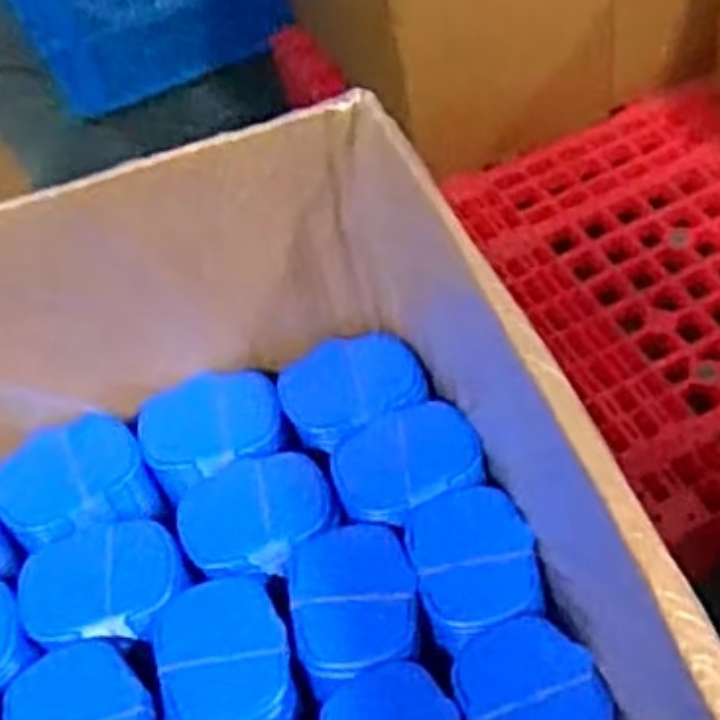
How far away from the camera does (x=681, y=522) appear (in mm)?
1335

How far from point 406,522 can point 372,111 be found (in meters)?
0.214

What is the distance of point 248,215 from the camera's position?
0.628m

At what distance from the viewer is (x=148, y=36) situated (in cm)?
227.9

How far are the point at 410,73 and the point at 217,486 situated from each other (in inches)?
42.37

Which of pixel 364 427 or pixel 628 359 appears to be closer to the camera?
pixel 364 427

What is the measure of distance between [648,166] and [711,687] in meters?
1.499

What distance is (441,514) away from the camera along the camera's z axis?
2.027 ft

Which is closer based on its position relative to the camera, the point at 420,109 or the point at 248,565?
the point at 248,565

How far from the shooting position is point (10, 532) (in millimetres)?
668

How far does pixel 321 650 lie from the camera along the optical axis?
583 millimetres

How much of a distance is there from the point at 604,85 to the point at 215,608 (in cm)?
138.9

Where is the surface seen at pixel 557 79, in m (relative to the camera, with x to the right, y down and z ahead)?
(0.302, -0.426, 1.753)

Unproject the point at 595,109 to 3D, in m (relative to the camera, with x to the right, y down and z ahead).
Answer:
(0.372, -0.396, 1.807)

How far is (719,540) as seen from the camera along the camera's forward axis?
1.323 meters

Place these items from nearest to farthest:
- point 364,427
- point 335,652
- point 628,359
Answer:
point 335,652 < point 364,427 < point 628,359

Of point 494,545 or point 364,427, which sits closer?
point 494,545

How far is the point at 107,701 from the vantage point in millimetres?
584

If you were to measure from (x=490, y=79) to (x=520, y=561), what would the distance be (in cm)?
122.0

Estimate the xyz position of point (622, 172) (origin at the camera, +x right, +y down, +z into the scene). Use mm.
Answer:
(408, -292, 1767)

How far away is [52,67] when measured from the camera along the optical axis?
7.574ft

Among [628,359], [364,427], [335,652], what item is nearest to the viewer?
[335,652]

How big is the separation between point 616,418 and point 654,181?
1.529 feet
